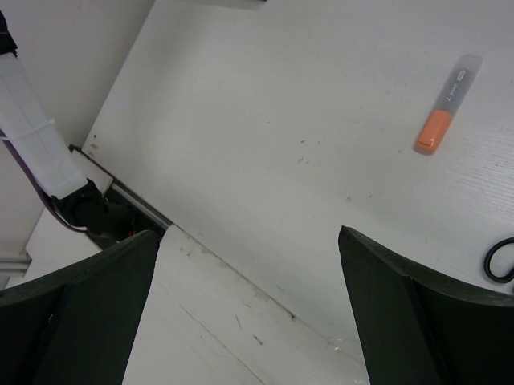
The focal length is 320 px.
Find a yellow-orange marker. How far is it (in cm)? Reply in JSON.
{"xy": [458, 86], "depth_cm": 35.7}
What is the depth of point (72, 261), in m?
0.658
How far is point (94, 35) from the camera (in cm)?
70.1
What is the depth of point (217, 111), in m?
0.544
